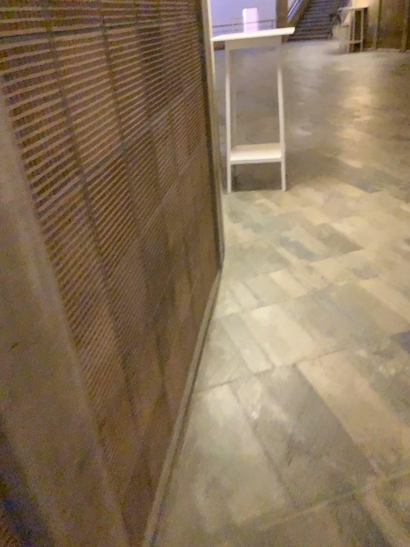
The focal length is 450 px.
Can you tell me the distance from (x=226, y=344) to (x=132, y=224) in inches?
41.9

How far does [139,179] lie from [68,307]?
1.77 feet

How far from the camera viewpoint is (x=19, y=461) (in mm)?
672

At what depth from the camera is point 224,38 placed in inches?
130

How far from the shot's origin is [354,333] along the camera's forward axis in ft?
6.93

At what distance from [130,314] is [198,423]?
724 millimetres

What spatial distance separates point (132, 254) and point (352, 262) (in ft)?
6.01

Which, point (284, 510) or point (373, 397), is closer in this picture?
point (284, 510)

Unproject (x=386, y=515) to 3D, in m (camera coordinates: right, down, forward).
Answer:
(0.54, 0.73, 1.34)

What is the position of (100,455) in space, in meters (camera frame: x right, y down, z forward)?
(-0.22, 0.39, 0.94)

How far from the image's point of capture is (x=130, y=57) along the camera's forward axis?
3.83ft

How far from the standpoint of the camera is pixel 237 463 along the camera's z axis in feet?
5.03

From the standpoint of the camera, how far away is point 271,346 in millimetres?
2078

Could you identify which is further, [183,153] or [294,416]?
[183,153]

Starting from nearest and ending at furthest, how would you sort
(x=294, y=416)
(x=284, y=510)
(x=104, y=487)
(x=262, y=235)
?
(x=104, y=487)
(x=284, y=510)
(x=294, y=416)
(x=262, y=235)

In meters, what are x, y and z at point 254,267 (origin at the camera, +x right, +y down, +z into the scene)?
(0.30, 0.00, 2.73)

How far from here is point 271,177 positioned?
418cm

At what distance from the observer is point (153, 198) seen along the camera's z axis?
4.69 ft

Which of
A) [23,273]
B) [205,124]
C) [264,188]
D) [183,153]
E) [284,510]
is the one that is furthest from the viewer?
[264,188]

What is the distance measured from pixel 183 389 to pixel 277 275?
1050 mm

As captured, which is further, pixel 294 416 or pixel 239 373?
pixel 239 373

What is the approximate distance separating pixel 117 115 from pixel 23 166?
46 cm

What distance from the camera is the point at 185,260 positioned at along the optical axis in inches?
75.3
